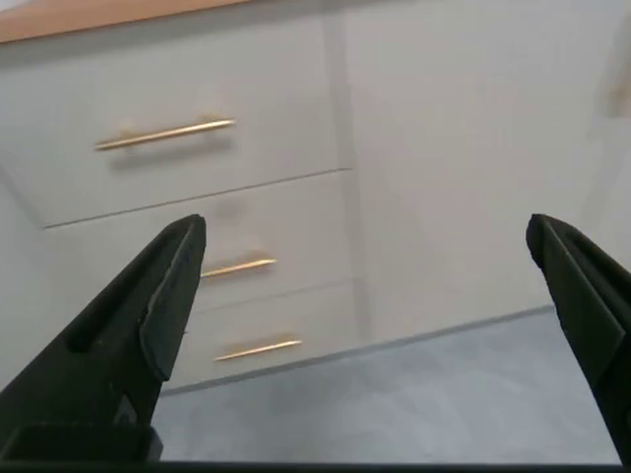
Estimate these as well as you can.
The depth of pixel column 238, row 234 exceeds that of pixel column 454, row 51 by 4.9 inches.
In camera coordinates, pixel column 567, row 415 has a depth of 34.4 inches.
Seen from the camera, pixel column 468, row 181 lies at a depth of 28.0 inches.
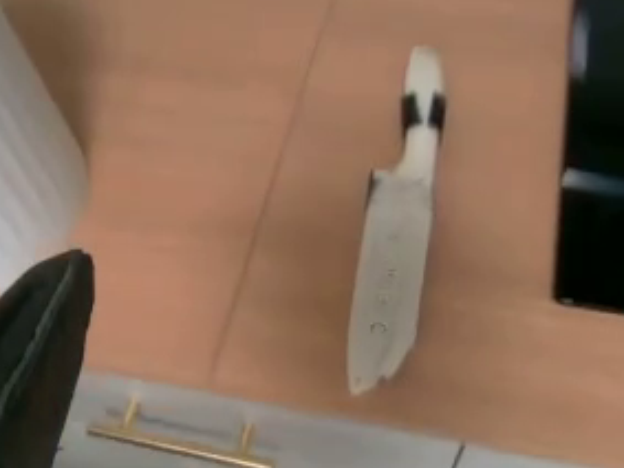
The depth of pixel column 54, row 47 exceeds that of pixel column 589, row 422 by 7.2 inches.
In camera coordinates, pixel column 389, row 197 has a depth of 19.4 inches.
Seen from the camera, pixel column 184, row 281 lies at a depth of 18.7 inches.
